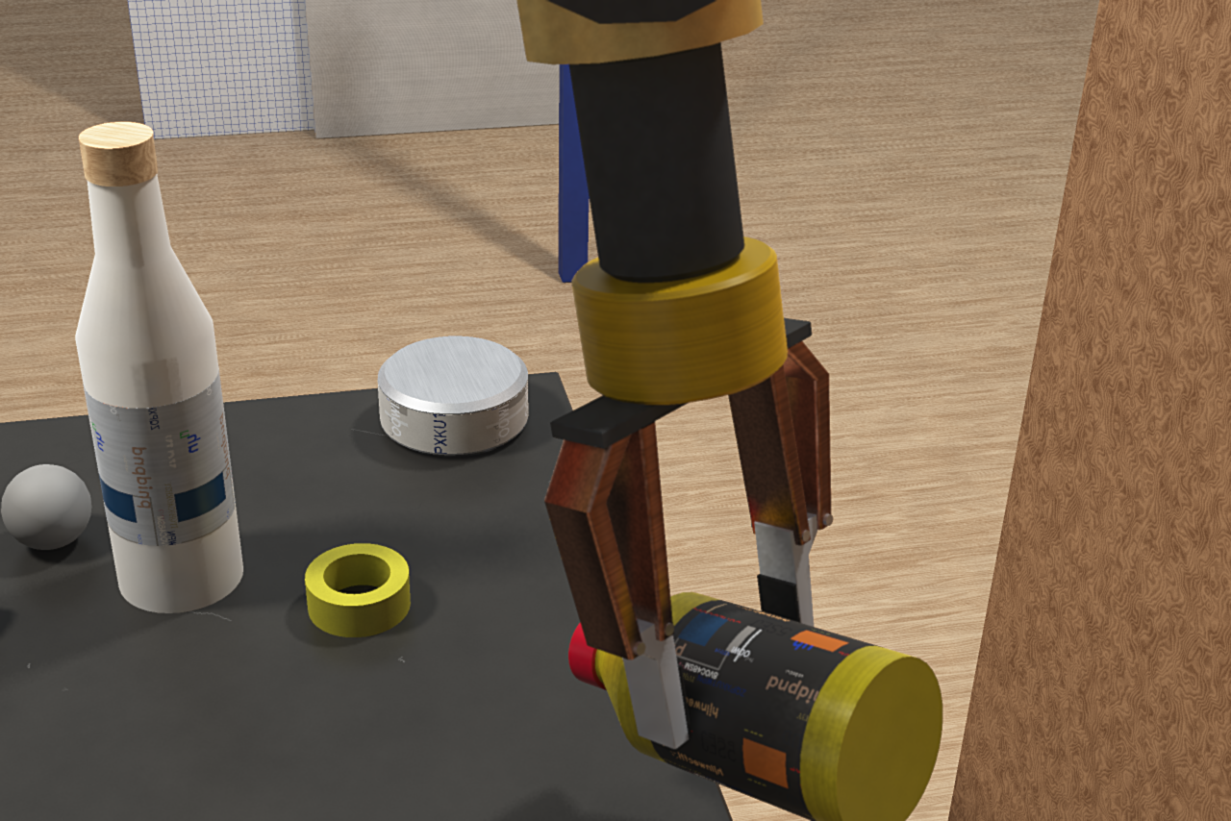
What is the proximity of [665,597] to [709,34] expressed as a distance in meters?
0.189

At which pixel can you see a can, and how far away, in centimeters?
(453, 396), 86.7 centimeters

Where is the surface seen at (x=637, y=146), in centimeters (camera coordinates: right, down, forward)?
(0.7, -8.3, 49.7)

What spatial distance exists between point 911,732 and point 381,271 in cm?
233.5

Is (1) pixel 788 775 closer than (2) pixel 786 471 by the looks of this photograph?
Yes

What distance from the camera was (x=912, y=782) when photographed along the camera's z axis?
1.841 feet

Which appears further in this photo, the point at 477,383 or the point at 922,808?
the point at 922,808

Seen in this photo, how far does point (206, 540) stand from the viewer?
74.4 cm

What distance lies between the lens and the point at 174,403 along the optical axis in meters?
0.700

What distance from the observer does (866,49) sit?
154.52 inches

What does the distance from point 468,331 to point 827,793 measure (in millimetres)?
2132

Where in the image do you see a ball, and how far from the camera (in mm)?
(46, 507), 771 mm

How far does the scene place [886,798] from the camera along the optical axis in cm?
55.0

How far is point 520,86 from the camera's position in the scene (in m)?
3.367

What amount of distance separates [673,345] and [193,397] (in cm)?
28.7

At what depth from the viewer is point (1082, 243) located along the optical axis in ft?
3.203

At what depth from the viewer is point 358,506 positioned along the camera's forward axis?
83.6cm

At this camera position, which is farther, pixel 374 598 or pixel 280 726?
pixel 374 598

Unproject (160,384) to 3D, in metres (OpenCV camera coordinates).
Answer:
(-0.200, -0.012, 0.693)
